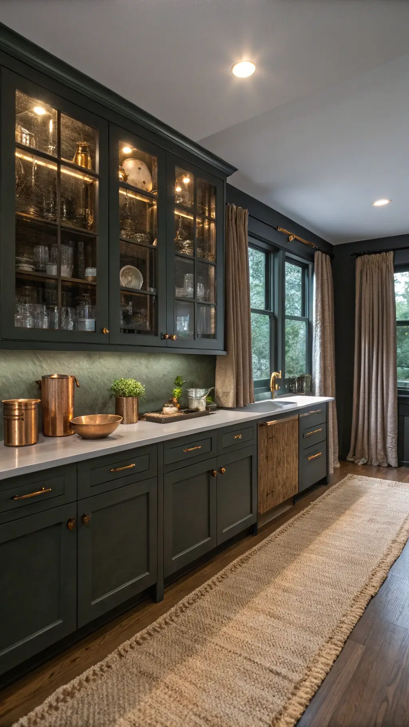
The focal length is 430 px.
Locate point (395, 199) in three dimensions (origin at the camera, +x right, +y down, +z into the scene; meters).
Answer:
(1.77, -1.51, 3.95)

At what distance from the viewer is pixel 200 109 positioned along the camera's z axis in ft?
7.71

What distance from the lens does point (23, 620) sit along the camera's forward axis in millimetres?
1617

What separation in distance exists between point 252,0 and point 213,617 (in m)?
2.65

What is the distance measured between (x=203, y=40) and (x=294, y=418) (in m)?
2.61

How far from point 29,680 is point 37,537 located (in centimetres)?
57

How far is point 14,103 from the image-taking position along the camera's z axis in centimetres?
183

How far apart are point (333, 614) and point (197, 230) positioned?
7.93ft

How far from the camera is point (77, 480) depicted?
5.89 feet

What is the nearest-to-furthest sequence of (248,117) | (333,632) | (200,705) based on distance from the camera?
1. (200,705)
2. (333,632)
3. (248,117)

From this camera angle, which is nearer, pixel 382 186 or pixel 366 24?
pixel 366 24

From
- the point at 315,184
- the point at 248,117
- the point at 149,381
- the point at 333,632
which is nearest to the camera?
the point at 333,632

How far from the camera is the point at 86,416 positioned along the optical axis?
7.56ft

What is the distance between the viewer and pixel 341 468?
16.2ft

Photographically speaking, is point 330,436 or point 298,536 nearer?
point 298,536

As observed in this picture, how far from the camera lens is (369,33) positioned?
173cm

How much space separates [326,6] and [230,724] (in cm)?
261

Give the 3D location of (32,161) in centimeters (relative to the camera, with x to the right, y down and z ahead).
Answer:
(-78, -92, 195)

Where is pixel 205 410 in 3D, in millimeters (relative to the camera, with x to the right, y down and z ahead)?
(10, 335, 3018)

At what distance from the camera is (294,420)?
3537mm

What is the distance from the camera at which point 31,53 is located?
6.08 ft

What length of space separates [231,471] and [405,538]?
1.40 metres

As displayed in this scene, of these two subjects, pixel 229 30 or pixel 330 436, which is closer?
pixel 229 30
